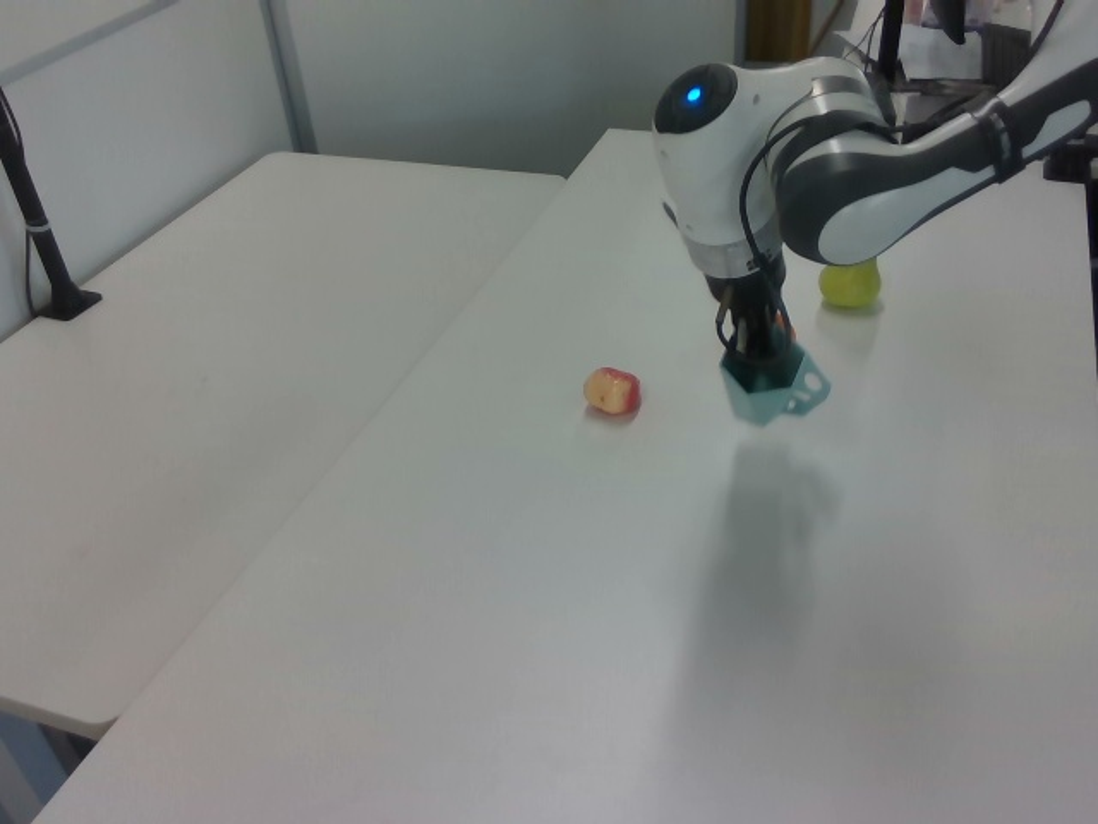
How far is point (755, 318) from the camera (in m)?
0.997
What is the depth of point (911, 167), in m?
0.755
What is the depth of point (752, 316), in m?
0.989
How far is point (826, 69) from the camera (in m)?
0.825
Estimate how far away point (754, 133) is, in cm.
82.2
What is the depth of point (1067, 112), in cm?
74.4
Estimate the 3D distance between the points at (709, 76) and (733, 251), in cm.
15.5
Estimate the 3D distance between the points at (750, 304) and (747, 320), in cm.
2.1
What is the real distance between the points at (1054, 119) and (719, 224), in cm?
25.9
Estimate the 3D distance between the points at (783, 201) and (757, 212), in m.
0.077
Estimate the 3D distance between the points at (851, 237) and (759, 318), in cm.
23.6
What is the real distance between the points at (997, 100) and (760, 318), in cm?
31.8
